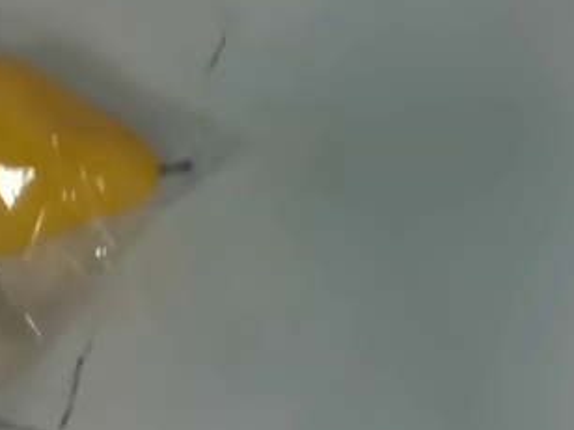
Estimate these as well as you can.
<question>Can you see the yellow fruit?</question>
<answer>yes</answer>
<question>If I'm looking through this camera, how far away is the spot at (x=17, y=237)?</question>
<answer>0.464 m</answer>
<question>What's the camera depth reading for the spot at (x=427, y=326)?</question>
<answer>0.464 m</answer>
